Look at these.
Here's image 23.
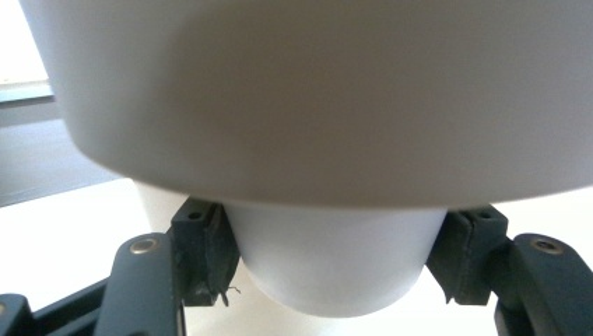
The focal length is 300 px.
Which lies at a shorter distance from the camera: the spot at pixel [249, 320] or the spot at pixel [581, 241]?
Checking the spot at pixel [249, 320] against the spot at pixel [581, 241], the one with less depth is the spot at pixel [249, 320].

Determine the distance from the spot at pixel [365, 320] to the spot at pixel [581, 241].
The spot at pixel [581, 241] lies at a distance from the spot at pixel [365, 320] of about 21.5 cm.

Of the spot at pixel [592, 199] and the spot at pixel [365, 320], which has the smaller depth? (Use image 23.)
Of the spot at pixel [592, 199] and the spot at pixel [365, 320], the lower depth value goes to the spot at pixel [365, 320].

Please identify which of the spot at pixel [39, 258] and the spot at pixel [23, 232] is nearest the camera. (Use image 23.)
In the comparison between the spot at pixel [39, 258] and the spot at pixel [23, 232], the closer to the camera is the spot at pixel [39, 258].

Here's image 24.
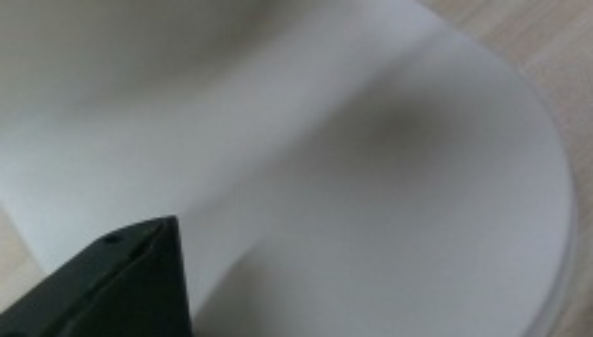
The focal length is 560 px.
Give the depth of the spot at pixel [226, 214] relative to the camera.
From the look of it, the spot at pixel [226, 214] is 12.0 cm from the camera.

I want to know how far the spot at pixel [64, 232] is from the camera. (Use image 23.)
The spot at pixel [64, 232] is at a depth of 35.6 cm.

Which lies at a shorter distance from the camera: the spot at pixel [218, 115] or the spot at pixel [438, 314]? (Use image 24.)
The spot at pixel [218, 115] and the spot at pixel [438, 314] differ in depth, and the closer of them is the spot at pixel [438, 314].

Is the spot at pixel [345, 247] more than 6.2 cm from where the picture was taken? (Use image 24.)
Yes.

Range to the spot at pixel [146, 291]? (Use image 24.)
The range from the camera to the spot at pixel [146, 291] is 7.9 cm.

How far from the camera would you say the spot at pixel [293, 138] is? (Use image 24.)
From the look of it, the spot at pixel [293, 138] is 12.8 cm from the camera.

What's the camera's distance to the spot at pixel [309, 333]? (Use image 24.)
The spot at pixel [309, 333] appears at a camera distance of 10.2 cm.

